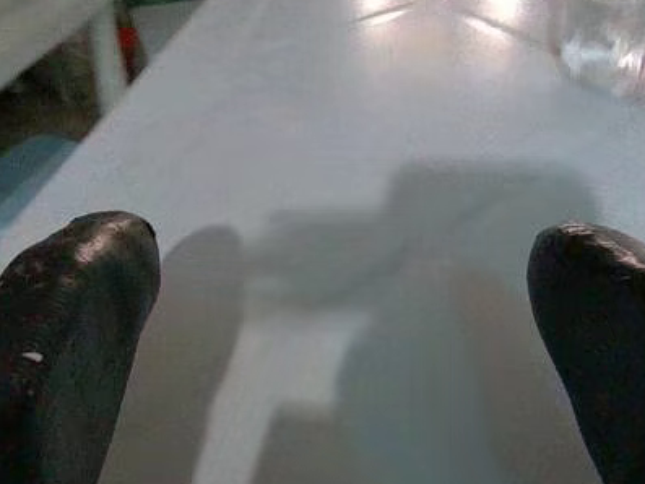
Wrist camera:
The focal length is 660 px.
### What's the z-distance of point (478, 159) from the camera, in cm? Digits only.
17.5

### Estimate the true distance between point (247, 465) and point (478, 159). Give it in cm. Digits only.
10.5

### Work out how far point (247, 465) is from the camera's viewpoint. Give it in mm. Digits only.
104

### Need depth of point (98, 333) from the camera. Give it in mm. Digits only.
77

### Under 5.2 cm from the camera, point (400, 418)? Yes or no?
No.

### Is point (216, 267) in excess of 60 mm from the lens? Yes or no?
Yes.

